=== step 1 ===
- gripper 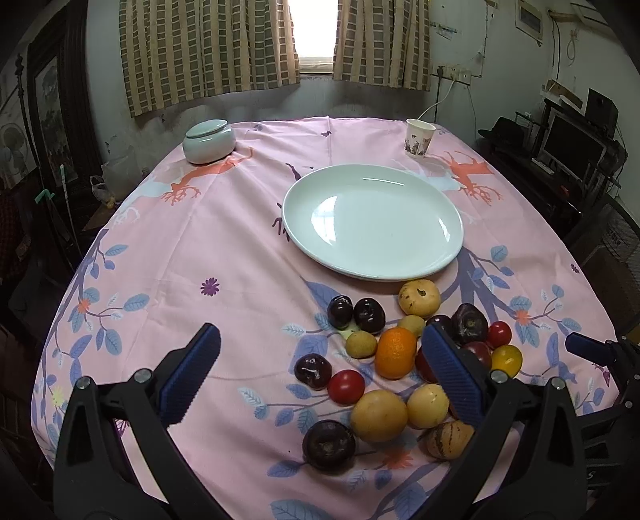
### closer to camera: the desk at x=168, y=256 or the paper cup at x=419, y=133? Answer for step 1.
Pretty sure it's the desk.

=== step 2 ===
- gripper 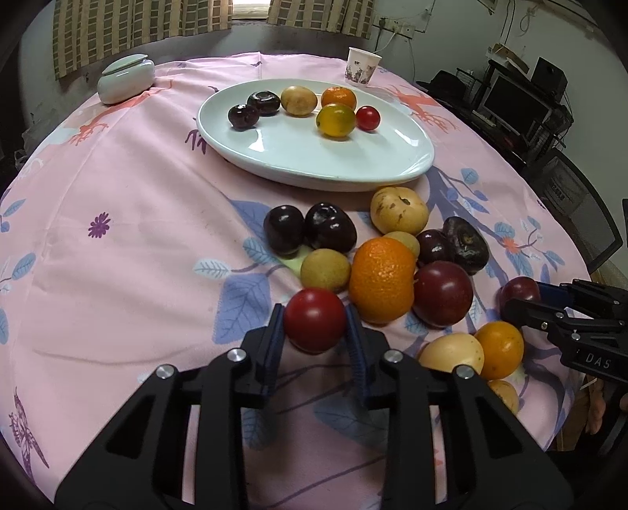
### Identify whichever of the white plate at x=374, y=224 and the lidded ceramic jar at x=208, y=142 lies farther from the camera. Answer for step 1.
The lidded ceramic jar is further.

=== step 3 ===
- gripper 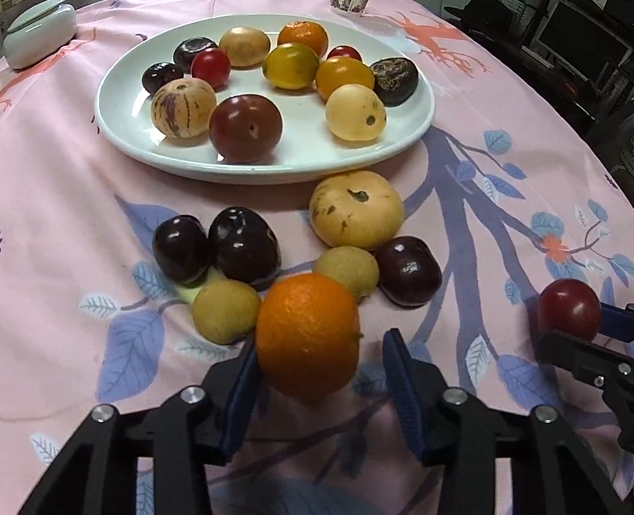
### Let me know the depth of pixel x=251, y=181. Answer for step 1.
The camera is 43.0cm from pixel x=251, y=181.

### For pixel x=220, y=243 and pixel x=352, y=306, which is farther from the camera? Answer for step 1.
Pixel x=220, y=243, by depth.

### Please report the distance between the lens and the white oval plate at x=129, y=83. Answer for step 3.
I'd say 19.1cm.

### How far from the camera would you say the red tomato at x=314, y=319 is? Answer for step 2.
That's 10.2cm.

